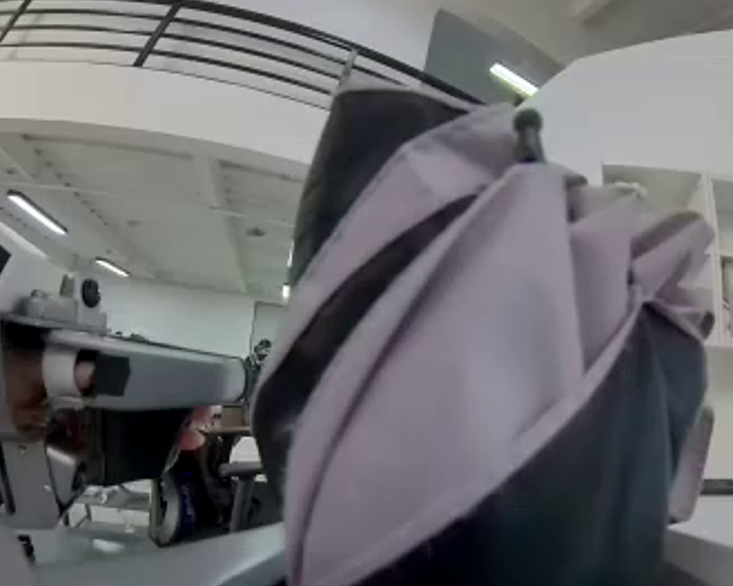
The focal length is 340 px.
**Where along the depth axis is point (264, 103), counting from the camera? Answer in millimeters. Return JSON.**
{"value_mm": 2354}

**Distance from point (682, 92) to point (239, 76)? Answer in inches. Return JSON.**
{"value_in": 117.7}

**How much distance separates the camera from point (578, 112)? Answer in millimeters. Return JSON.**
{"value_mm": 1908}

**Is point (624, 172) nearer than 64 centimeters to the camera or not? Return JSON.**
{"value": false}

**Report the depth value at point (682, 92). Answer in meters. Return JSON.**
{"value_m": 1.176}

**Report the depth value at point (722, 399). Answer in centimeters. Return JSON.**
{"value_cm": 80.0}

